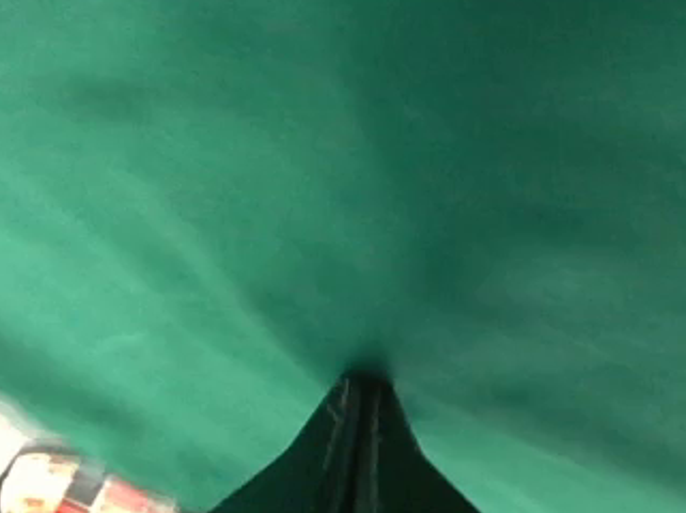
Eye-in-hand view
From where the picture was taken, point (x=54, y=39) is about 10 cm away.
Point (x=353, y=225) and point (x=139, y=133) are 3 cm apart.
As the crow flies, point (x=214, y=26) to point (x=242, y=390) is 12 cm.
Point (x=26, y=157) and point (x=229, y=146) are 5 cm apart.
